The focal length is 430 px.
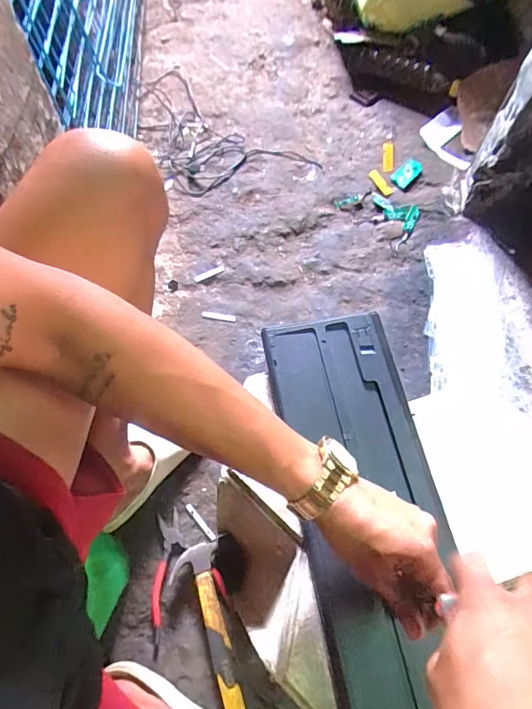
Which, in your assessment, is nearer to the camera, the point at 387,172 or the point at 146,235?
the point at 146,235

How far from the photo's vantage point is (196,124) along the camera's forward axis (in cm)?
89.5

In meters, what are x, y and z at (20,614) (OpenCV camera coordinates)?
(-0.184, 0.194, 0.320)

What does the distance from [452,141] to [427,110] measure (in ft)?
0.295

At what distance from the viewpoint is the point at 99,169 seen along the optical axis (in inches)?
14.08

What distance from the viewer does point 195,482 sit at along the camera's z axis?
677 mm

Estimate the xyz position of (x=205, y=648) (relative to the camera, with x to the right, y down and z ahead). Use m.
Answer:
(-0.083, 0.404, 0.587)

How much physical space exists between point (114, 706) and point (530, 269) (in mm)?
965

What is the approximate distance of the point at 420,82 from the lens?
0.956 metres

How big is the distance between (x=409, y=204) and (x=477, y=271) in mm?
200

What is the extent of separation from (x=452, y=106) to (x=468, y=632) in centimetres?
107.5

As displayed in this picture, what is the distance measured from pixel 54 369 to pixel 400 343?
647 millimetres

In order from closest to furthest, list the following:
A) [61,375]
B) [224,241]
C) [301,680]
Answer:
[61,375] → [301,680] → [224,241]

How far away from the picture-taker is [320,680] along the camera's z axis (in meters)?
0.394

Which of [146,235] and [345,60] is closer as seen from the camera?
[146,235]

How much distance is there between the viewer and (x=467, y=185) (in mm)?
916

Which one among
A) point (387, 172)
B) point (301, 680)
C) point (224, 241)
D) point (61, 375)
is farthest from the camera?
point (387, 172)

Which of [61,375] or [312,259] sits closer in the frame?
[61,375]

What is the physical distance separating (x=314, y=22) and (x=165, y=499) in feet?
3.699

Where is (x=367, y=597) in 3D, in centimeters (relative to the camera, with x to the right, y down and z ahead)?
(9.5, 22.7, 39.9)

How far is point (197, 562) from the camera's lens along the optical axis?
1.999 ft

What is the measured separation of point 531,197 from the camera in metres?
0.822

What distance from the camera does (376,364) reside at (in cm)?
49.5
